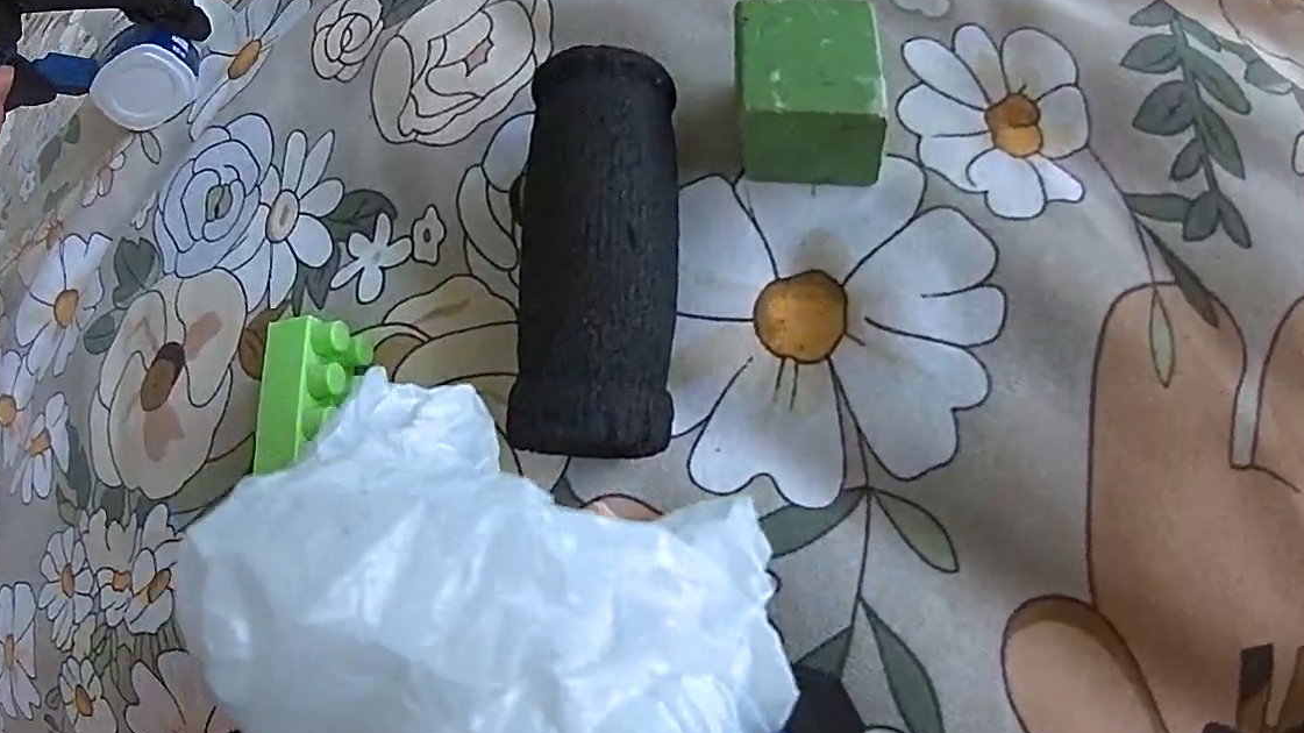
After a vertical flip (top swapped with bottom), which half of the image would the green toy brick at (307, 392) be in, left or right? Left.
If the black foam cylinder at (592, 248) should be pushed away from the green toy brick at (307, 392), do the fingers go on its left or right side in the camera image? Left.
To make the black foam cylinder at (592, 248)'s bounding box enclose the green cube at (806, 90) as well, do you extend it on the left or right side? Right.
If this photo were flipped upside down, would the black foam cylinder at (592, 248) appear below the green toy brick at (307, 392)? Yes.
